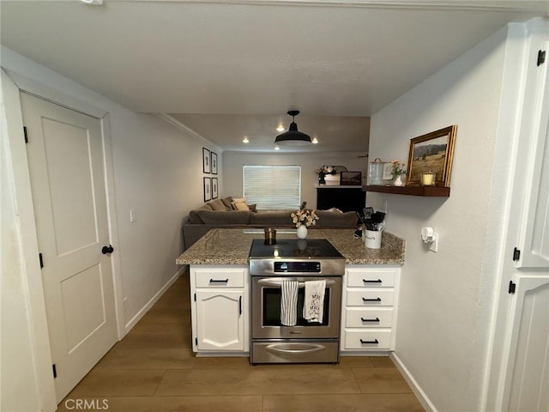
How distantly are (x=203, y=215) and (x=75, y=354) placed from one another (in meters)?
2.24

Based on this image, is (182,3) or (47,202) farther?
(47,202)

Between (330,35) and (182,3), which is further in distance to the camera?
(330,35)

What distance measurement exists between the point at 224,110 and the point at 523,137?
206 centimetres

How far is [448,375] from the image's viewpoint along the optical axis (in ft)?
4.28

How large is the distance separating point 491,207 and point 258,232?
2.03 meters

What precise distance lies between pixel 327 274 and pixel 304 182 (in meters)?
5.15

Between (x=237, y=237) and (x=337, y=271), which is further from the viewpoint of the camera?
(x=237, y=237)

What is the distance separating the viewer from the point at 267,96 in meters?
1.81

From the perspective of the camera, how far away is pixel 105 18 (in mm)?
940

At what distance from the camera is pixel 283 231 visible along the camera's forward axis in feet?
9.01

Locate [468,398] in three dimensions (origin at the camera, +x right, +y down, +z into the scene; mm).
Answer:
(1021, 1012, 1176)

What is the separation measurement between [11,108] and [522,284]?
108 inches

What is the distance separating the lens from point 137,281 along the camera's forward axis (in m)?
2.38

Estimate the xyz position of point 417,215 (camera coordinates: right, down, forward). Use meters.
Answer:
(1.03, 0.07, 1.61)

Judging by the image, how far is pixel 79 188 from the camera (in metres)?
1.64

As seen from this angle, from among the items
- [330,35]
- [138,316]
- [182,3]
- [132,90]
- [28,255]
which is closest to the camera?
[182,3]

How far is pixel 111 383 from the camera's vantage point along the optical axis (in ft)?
5.40

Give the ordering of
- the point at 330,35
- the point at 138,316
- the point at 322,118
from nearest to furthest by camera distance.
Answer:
1. the point at 330,35
2. the point at 138,316
3. the point at 322,118

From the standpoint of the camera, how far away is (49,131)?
1410 mm

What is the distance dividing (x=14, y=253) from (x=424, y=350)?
8.37 feet

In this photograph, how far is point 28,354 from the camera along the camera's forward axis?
1.28 m

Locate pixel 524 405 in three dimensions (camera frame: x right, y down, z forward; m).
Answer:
(1.32, 1.06, 1.18)
